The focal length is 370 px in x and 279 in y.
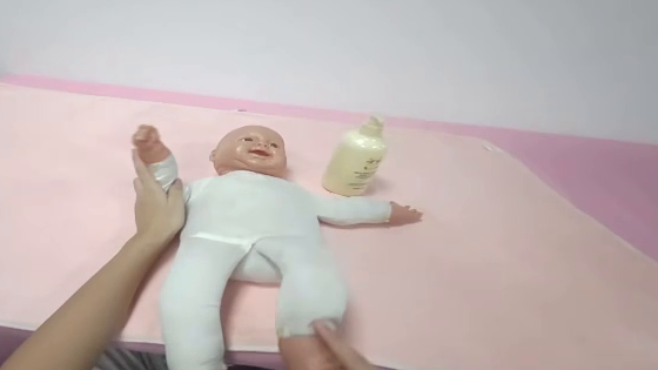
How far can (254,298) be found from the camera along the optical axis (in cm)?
39.5

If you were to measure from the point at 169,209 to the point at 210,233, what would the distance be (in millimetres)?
69

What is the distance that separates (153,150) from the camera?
0.41 m

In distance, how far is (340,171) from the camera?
59.6cm

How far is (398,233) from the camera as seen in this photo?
0.56 m

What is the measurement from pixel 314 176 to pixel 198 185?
0.777 ft

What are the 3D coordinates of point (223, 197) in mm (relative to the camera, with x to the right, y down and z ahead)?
(-136, 22, 460)

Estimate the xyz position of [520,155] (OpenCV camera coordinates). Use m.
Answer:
(0.484, -0.110, 1.148)

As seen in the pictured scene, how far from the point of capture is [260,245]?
0.40m

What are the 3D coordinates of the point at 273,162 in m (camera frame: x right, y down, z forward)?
(-0.080, -0.042, 0.513)

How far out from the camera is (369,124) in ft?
1.81

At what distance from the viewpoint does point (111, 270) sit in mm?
321

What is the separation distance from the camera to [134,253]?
0.35 m

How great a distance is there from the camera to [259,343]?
35.8cm
